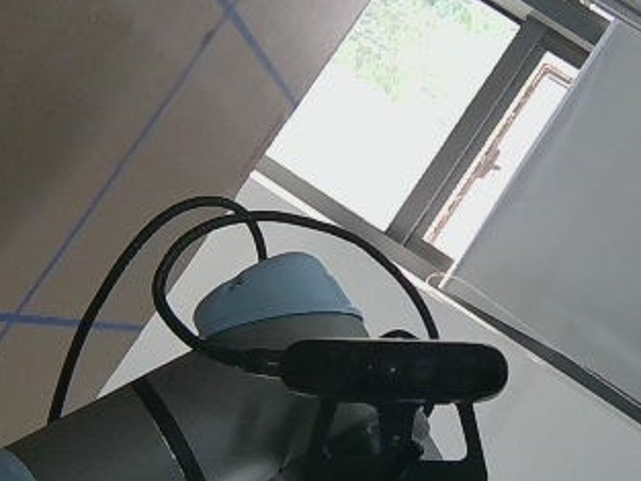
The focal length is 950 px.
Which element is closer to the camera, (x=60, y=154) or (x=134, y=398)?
(x=134, y=398)

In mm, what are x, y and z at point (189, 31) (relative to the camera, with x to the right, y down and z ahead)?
(-128, -208, 971)

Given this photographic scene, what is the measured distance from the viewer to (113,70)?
0.894 meters

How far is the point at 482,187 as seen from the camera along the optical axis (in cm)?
271.1

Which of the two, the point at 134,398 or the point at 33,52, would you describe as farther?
the point at 33,52

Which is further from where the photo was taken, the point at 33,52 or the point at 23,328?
the point at 23,328

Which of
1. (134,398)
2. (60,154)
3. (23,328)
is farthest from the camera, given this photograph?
(23,328)

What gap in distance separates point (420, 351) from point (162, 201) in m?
0.843

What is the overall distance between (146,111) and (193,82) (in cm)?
7.7

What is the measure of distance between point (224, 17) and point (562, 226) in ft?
5.359

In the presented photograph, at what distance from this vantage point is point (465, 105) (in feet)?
8.948

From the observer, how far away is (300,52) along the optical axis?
4.167 feet

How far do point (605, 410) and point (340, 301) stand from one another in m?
2.012

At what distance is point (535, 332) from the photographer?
8.034 feet

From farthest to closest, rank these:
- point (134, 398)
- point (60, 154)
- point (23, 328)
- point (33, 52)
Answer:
point (23, 328), point (60, 154), point (33, 52), point (134, 398)

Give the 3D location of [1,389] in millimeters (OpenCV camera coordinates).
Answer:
(-348, 165, 1090)

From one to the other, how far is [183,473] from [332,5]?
35.57 inches

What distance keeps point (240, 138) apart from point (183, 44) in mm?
302

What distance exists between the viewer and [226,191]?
1342 millimetres

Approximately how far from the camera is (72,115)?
87.8 cm

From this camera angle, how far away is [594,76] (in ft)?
8.136

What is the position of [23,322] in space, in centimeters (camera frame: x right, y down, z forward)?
(-30.8, 8.6, 103.6)

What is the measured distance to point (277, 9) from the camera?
1.124 meters
